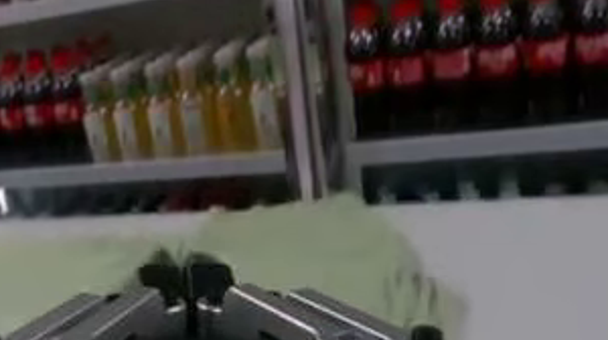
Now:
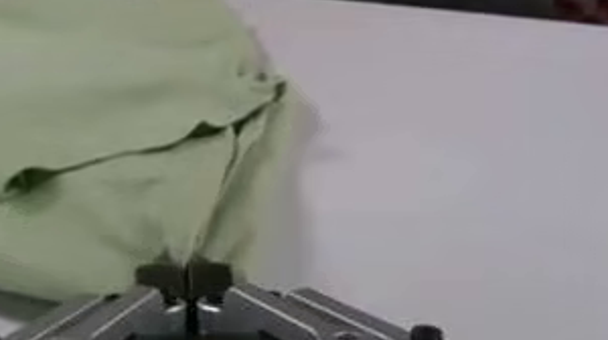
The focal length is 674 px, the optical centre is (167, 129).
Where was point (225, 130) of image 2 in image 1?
out of view
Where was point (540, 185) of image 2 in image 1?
out of view
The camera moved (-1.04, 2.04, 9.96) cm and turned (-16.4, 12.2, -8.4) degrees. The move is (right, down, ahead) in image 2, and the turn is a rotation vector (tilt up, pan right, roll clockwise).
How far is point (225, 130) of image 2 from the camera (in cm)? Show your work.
Same point in image 1: out of view, so can't triangulate
Depth by eye ≈ 36.6 cm
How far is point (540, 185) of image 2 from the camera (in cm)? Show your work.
Same point in image 1: out of view, so can't triangulate
Depth by eye ≈ 34.9 cm
